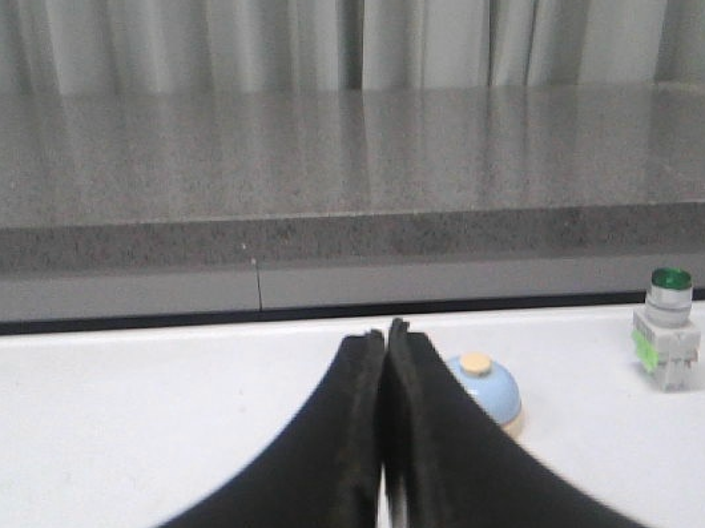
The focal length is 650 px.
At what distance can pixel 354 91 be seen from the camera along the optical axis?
1078 mm

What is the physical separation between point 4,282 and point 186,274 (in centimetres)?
13.7

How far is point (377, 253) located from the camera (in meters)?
0.518

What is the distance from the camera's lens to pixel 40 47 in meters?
1.074

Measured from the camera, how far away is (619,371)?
0.459m

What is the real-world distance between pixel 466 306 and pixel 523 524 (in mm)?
498

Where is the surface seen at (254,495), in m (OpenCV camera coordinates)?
(-0.010, 0.024, 0.070)

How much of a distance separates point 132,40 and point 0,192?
567 mm

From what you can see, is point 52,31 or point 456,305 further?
point 52,31

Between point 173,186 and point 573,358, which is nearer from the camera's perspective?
point 573,358

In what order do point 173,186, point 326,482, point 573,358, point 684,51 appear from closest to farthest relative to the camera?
point 326,482
point 573,358
point 173,186
point 684,51

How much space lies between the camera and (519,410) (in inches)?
16.16

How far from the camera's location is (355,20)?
1066 mm

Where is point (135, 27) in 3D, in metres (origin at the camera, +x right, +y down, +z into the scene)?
(-0.351, -0.383, 1.057)

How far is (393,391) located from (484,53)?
105.6cm

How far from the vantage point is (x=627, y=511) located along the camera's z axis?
1.138 feet

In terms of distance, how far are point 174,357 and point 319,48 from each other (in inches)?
28.16

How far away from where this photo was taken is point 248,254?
517 mm

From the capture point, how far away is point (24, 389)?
477mm

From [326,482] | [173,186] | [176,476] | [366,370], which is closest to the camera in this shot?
[326,482]

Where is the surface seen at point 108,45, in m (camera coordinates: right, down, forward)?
(-0.401, -0.360, 1.082)

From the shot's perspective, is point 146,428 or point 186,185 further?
point 186,185

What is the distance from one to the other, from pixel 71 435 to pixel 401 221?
0.878 ft
